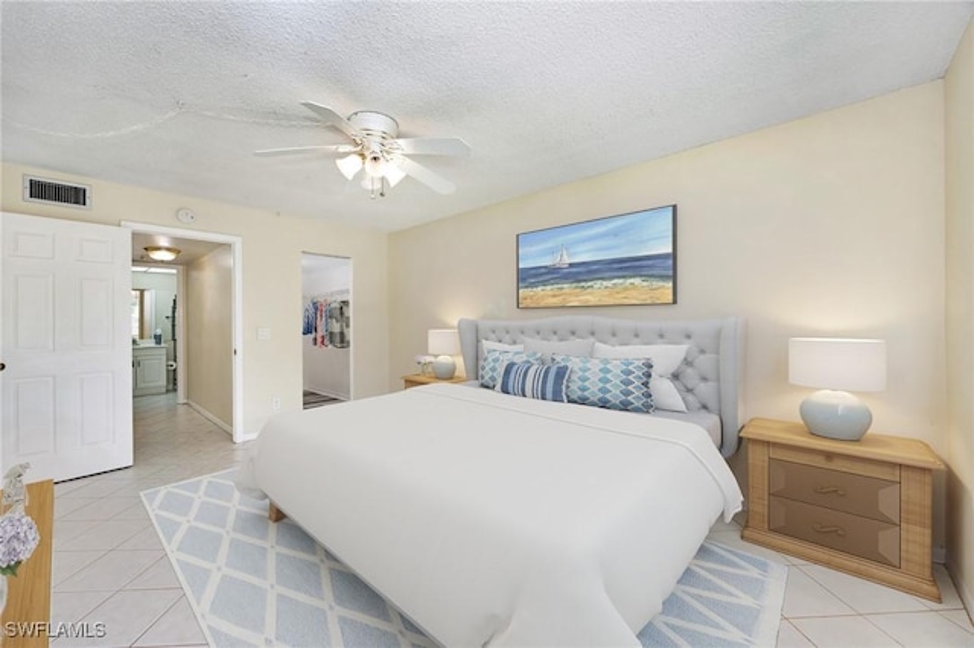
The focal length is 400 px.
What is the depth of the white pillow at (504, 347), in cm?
355.9
